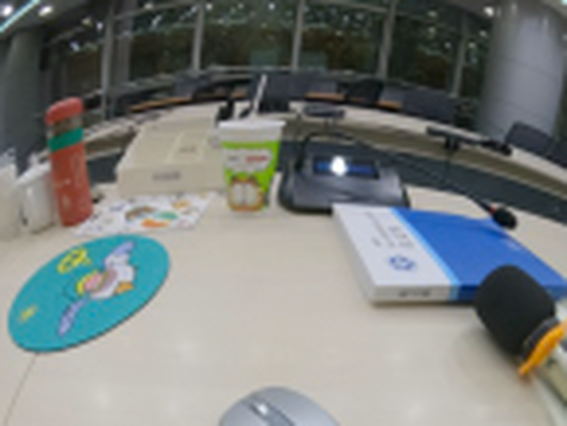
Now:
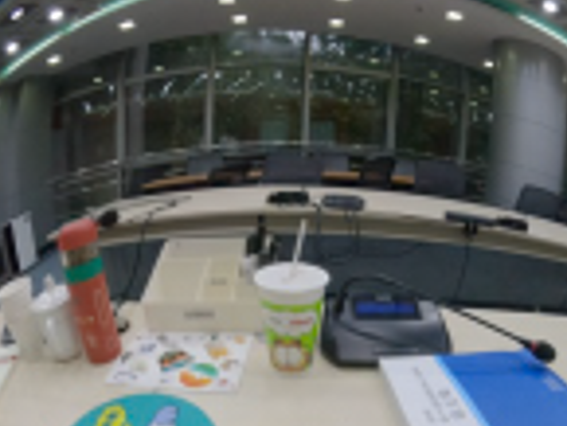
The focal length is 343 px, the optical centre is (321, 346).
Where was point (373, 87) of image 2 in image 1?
[369, 22]
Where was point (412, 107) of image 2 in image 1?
[408, 44]
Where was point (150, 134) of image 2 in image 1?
[136, 65]
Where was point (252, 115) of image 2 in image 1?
[242, 44]
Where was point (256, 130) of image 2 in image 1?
[245, 58]
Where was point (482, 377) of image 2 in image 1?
[437, 226]
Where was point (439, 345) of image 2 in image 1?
[397, 200]
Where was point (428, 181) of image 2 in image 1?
[415, 107]
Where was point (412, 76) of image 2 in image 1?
[410, 14]
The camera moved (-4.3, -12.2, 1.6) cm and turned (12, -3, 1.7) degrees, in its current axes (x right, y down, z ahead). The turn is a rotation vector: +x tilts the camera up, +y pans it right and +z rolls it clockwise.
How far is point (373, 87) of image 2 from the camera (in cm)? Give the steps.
Same point in image 1: (369, 22)
Lens distortion: too large to triangulate
Depth by eye ≈ 398.9 cm
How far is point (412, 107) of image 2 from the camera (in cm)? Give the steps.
Same point in image 1: (408, 44)
Lens distortion: too large to triangulate
Depth by eye ≈ 420.3 cm
